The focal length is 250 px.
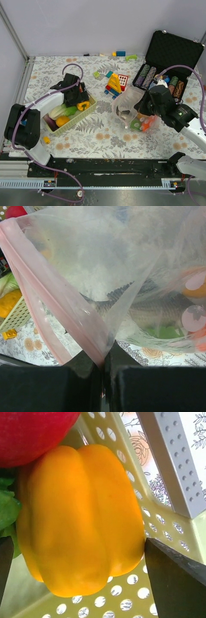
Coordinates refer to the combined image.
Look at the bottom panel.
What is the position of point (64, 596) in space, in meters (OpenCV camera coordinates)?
(-0.020, 0.043, 0.133)

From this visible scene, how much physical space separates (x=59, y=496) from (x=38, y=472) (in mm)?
17

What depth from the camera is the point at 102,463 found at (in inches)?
5.36

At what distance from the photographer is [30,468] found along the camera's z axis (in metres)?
0.13

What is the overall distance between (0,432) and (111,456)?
0.211ft

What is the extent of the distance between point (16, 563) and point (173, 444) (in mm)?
146

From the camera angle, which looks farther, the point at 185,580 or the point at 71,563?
the point at 71,563

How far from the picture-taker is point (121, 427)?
133 mm

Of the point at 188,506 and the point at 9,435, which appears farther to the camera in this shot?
the point at 188,506

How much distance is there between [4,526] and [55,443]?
4.7 cm

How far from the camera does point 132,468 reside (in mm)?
146

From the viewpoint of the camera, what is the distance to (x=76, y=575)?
123 mm

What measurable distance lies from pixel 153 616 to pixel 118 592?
32mm

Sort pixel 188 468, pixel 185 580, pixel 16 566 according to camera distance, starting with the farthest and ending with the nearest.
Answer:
pixel 16 566 > pixel 188 468 > pixel 185 580

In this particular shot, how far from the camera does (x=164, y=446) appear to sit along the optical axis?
109 mm

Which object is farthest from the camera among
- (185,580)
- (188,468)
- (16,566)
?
(16,566)

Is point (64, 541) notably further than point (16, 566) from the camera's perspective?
No

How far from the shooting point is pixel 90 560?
4.82 inches

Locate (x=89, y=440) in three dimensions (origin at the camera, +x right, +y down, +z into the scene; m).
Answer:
(-0.009, -0.051, 0.169)

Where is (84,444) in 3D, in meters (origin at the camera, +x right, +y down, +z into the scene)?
(-0.013, -0.050, 0.175)

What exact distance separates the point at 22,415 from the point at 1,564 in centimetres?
7.5

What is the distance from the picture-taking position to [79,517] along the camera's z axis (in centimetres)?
12.3

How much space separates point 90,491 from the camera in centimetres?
12.9
